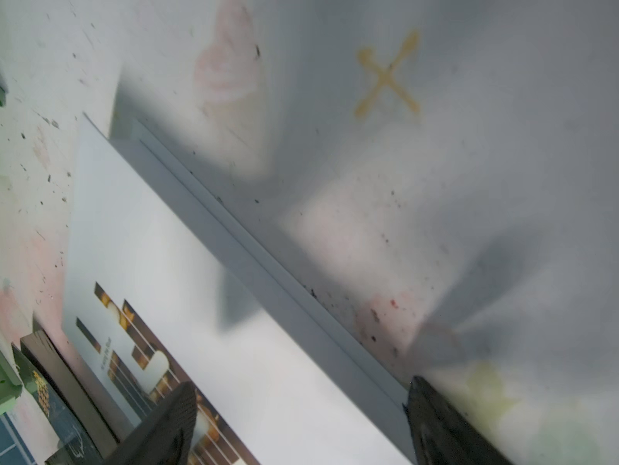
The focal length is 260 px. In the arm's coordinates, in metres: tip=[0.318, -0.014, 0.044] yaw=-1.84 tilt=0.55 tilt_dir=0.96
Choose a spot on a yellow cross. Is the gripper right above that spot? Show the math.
Yellow cross: at (412, 39)
Going straight down, the gripper lands at: (301, 381)
Offset right in the image ≈ 0.023 m
Offset up in the image ≈ 0.108 m
Image right, in the arm's axes = (cos(yaw), sin(yaw)) = (cos(-1.84), sin(-1.84)) = (-0.266, -0.964)
Image up, in the arm's axes = (-sin(yaw), cos(yaw)) = (0.964, -0.266)
Move = offset right × image right + offset up × image up = 0.023 × (-0.266, -0.964) + 0.108 × (0.964, -0.266) = (0.098, -0.051) m
Target = tip + move = (0.318, -0.014) + (0.098, -0.051) = (0.416, -0.065) m
Length of the move = √(0.098² + (-0.051)²) = 0.110 m
Lined up (within 0.02 m)? 0.110 ≥ 0.02, so no
